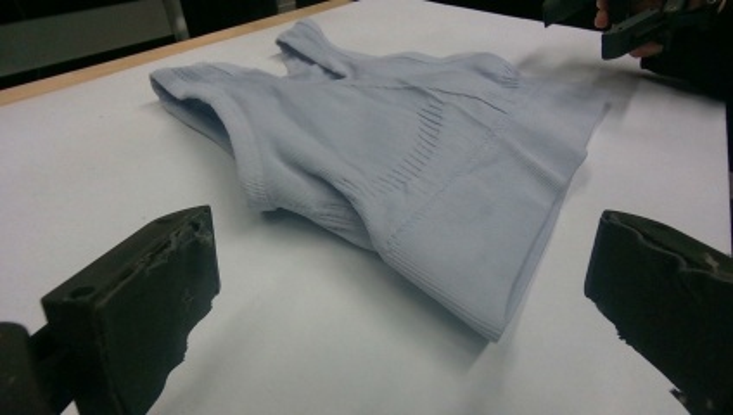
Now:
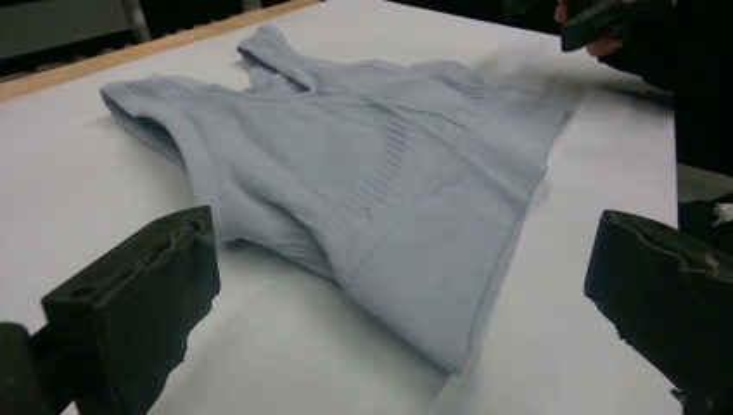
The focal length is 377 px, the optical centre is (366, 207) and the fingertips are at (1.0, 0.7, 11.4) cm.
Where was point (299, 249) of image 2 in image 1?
[337, 219]
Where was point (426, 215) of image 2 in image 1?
[462, 192]
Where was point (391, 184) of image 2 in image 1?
[427, 161]
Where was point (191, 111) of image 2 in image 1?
[234, 91]
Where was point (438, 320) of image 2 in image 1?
[475, 289]
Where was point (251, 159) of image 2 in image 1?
[291, 134]
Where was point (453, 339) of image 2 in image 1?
[491, 308]
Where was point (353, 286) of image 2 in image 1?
[390, 252]
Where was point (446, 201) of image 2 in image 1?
[483, 180]
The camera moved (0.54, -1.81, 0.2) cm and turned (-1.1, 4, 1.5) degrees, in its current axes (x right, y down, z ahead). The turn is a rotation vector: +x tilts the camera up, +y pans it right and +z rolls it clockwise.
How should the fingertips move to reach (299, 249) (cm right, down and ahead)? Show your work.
In image 1: (337, 219)
Lens distortion: small
Corrected for the turn = (337, 219) rotated by (1.1, -4, -1.5) degrees = (311, 213)
Shift in y = 213 − 249 = -36 px
Pixels from centre = 213 − 207 = 6 px
Depth = (focal length × move down − pixels from centre × move ahead) ÷ shift = (377 × (-1.81) − 6 × 0.2) ÷ (-36) = (-682.37 − 1.2) ÷ (-36) = -683.57 ÷ (-36) = 19.0 cm
Right of the camera = (x − centre x) × depth ÷ focal length = (299 − 366) × 19.0 ÷ 377 = -3.4 cm
Down from the camera = (y − centre y) × depth ÷ focal length = (249 − 207) × 19.0 ÷ 377 = 2.1 cm
Offset = (right, down, depth) − fingertips = (-3.4, 2.1, 19.0) − (1.0, 0.7, 11.4) = (-4.4, 1.4, 7.6) cm
Between the fingers? no
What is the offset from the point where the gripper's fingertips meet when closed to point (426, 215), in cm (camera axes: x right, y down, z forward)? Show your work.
In image 1: (462, 192)
Lens distortion: small
Corrected for the turn = (462, 192) rotated by (1.1, -4, -1.5) degrees = (434, 183)
Shift in y = 183 − 215 = -32 px
Pixels from centre = 183 − 207 = -24 px
Depth = (focal length × move down − pixels from centre × move ahead) ÷ shift = (377 × (-1.81) − (-24) × 0.2) ÷ (-32) = (-682.37 − (-4.8)) ÷ (-32) = -677.57 ÷ (-32) = 21.2 cm
Right of the camera = (x − centre x) × depth ÷ focal length = (426 − 366) × 21.2 ÷ 377 = 3.4 cm
Down from the camera = (y − centre y) × depth ÷ focal length = (215 − 207) × 21.2 ÷ 377 = 0.4 cm
Offset = (right, down, depth) − fingertips = (3.4, 0.4, 21.2) − (1.0, 0.7, 11.4) = (2.4, -0.3, 9.8) cm
Between the fingers? no
